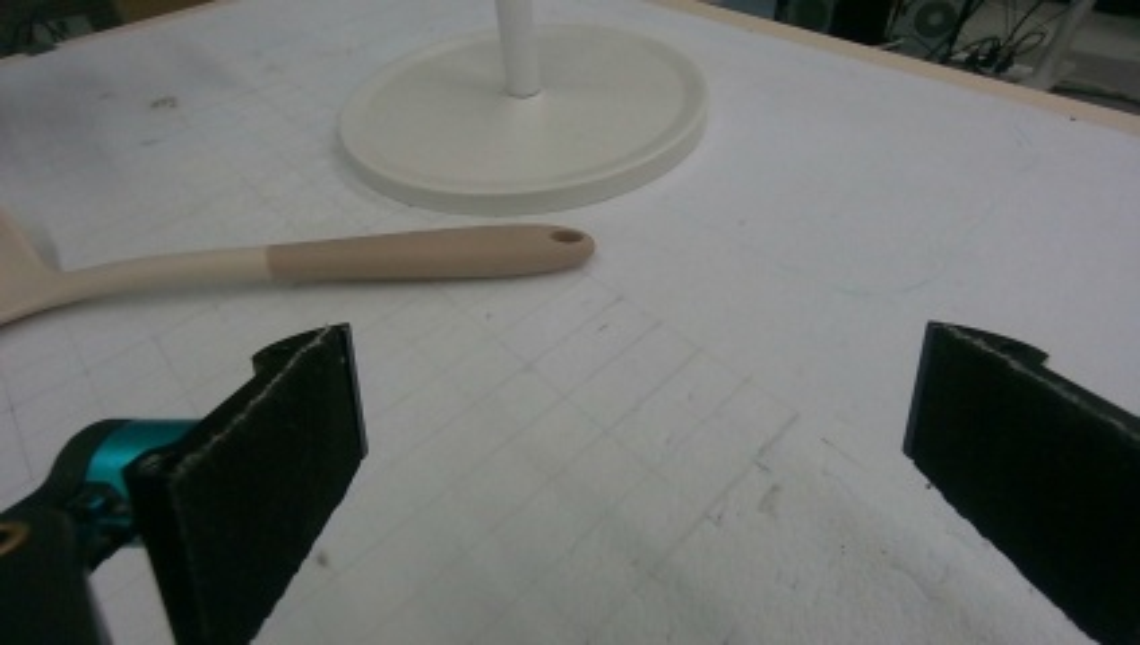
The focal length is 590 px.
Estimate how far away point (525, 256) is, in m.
0.230
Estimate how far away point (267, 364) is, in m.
0.079
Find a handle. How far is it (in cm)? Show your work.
Position in the image: (517, 248)
Edges: (270, 263), (592, 246)
Span in pixels = sqrt((592 - 270)^2 + (263 - 246)^2) = 322 px
Real span: about 12.9 cm
Depth = focal length * real span / span in pixels = 590 * 12.9 / 322 = 23.6 cm
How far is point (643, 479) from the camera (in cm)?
17.1
